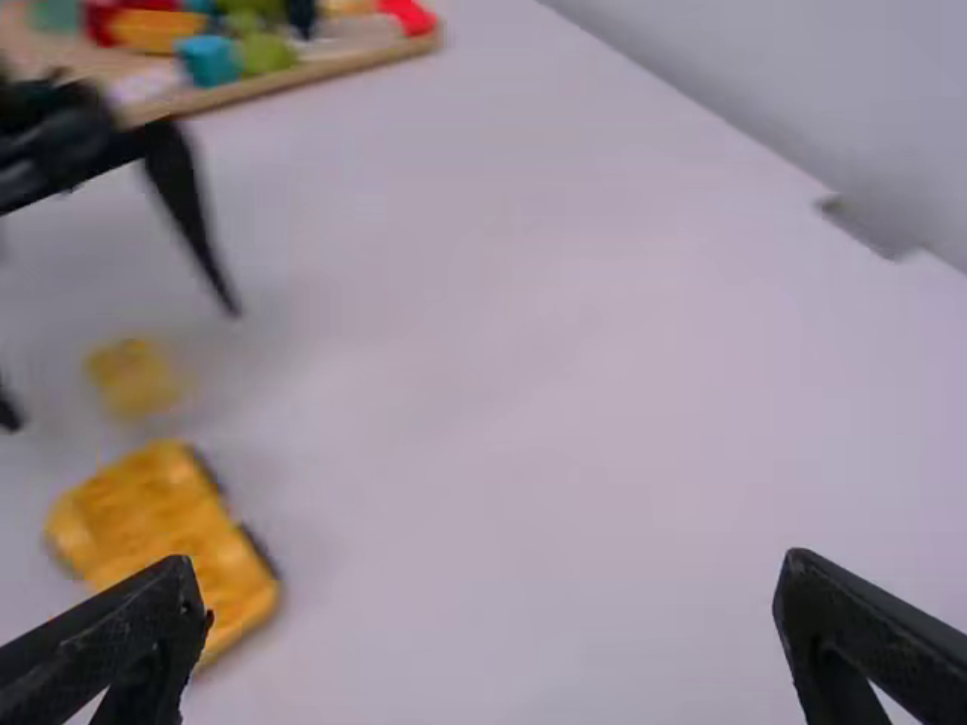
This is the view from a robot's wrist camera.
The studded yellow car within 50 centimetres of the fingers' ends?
Yep
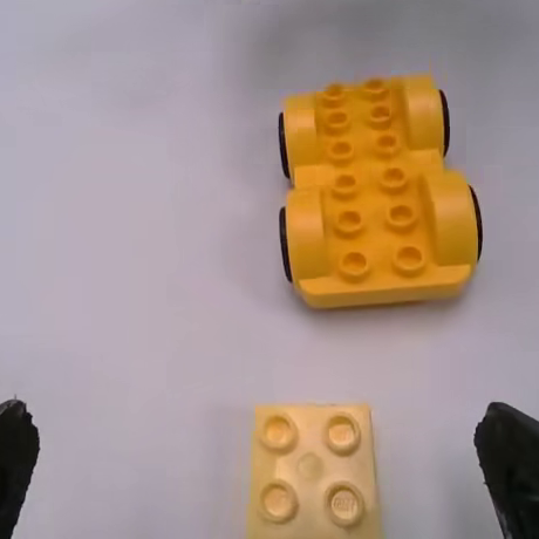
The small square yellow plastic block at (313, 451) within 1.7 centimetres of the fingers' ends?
Nope
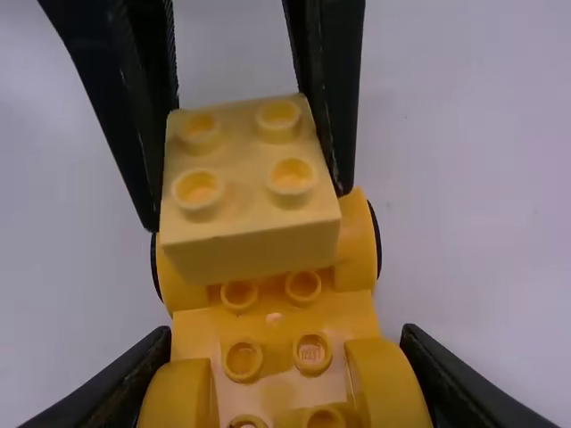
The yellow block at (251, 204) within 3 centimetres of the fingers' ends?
Nope
